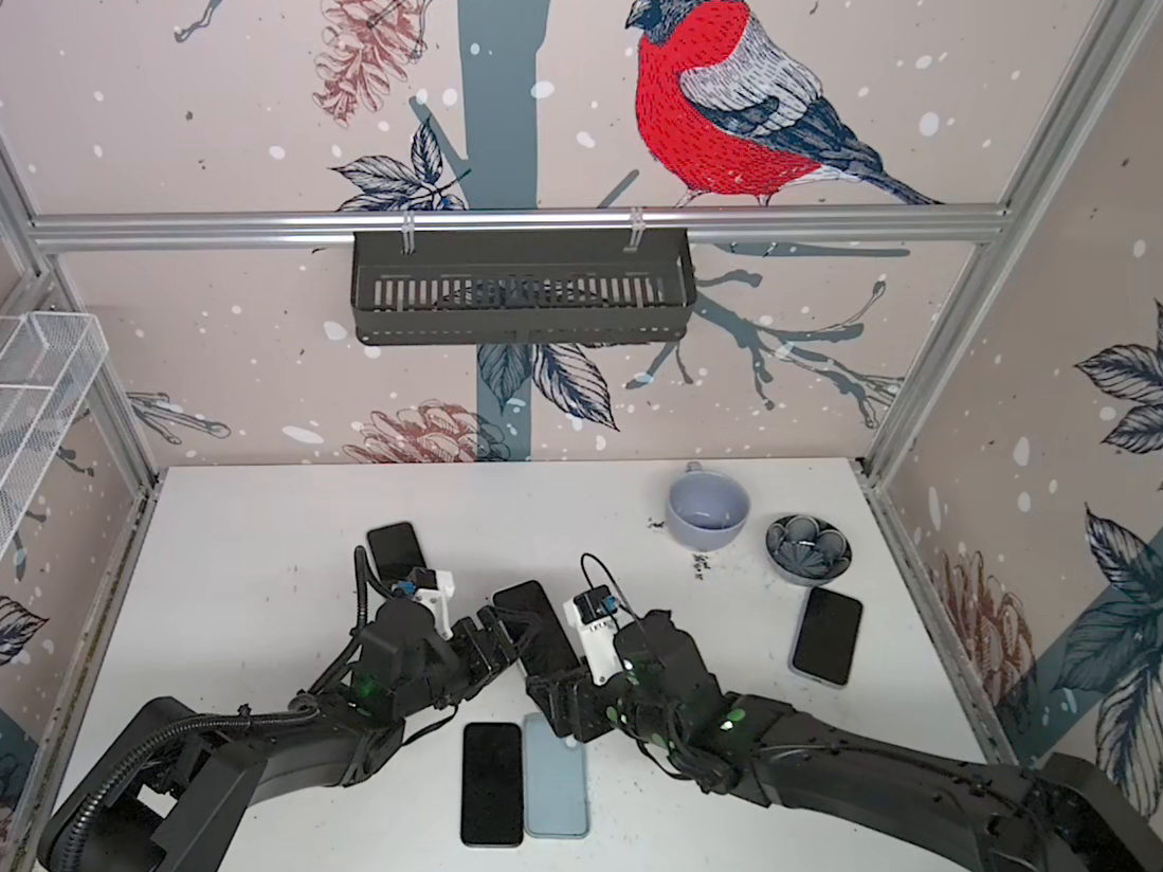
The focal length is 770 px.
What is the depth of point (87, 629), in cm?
111.4
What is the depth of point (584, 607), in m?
0.77
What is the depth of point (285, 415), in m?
1.22
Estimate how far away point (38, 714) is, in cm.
99.9
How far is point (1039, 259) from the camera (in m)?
0.95
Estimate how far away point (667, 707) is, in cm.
65.7
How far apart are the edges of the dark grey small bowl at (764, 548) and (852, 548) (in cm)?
11.6
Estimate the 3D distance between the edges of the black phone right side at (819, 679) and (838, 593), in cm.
14.1
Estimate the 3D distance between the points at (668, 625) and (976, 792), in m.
0.26
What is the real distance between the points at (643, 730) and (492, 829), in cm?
25.1
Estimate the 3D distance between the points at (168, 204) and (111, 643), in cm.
57.8
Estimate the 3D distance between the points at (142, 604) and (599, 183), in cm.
83.8
